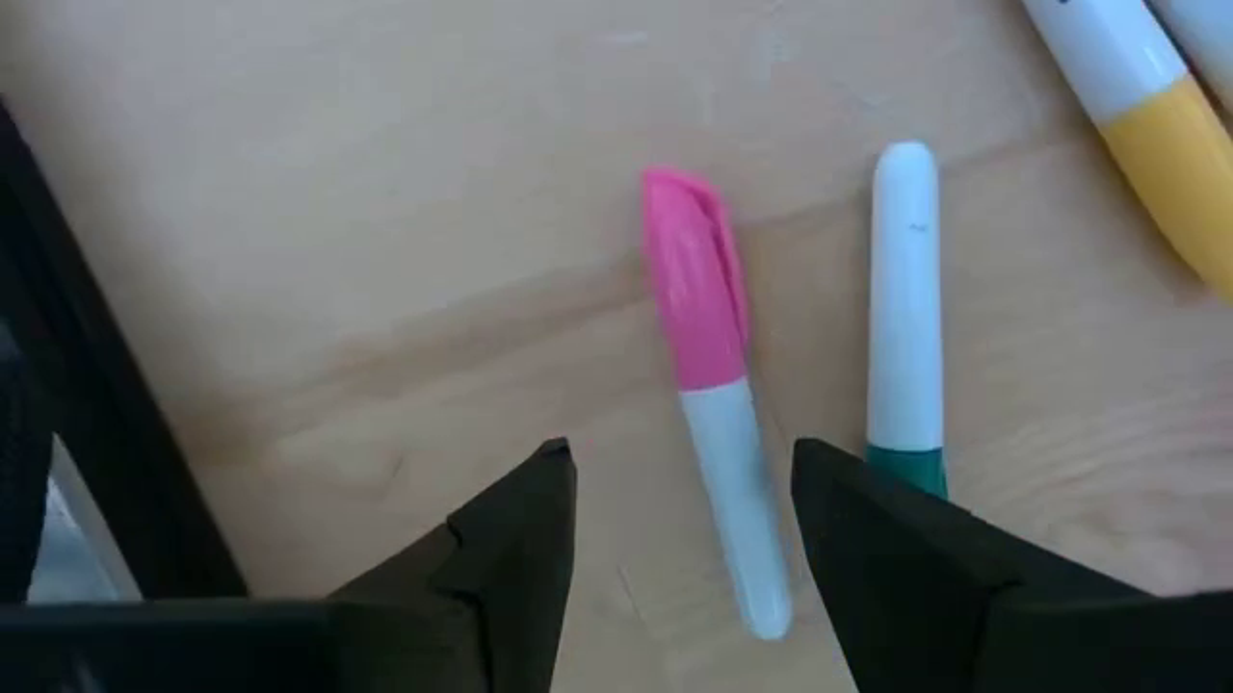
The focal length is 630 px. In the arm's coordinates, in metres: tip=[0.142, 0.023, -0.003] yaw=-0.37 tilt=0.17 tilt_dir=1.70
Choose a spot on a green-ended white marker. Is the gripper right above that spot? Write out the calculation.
Green-ended white marker: at (906, 307)
Going straight down, the gripper lands at: (679, 429)
Error right in the picture ≈ 0.040 m
Error up in the picture ≈ 0.027 m
Picture right, in the arm's axes = (cos(yaw), sin(yaw)) = (cos(-0.37), sin(-0.37)) = (0.932, -0.362)
Picture up, in the arm's axes = (-sin(yaw), cos(yaw)) = (0.362, 0.932)
Move = error right * picture right + error up * picture up = 0.040 * (0.932, -0.362) + 0.027 * (0.362, 0.932) = (0.047, 0.011) m
New position = tip + move = (0.142, 0.023) + (0.047, 0.011) = (0.189, 0.034) m
Distance to move = sqrt(0.047^2 + 0.011^2) = 0.048 m
Lined up (within 0.02 m)? 0.048 >= 0.02, so no
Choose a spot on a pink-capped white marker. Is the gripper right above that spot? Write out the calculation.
Pink-capped white marker: at (711, 434)
Going straight down, the gripper lands at: (679, 429)
Error right in the picture ≈ 0.006 m
Error up in the picture ≈ 0.002 m
Picture right, in the arm's axes = (cos(yaw), sin(yaw)) = (cos(-0.37), sin(-0.37)) = (0.932, -0.362)
Picture up, in the arm's axes = (-sin(yaw), cos(yaw)) = (0.362, 0.932)
Move = error right * picture right + error up * picture up = 0.006 * (0.932, -0.362) + 0.002 * (0.362, 0.932) = (0.006, 0.000) m
New position = tip + move = (0.142, 0.023) + (0.006, 0.000) = (0.148, 0.023) m
Distance to move = sqrt(0.006^2 + 0.000^2) = 0.006 m
Lined up (within 0.02 m)? 0.006 < 0.02, so yes
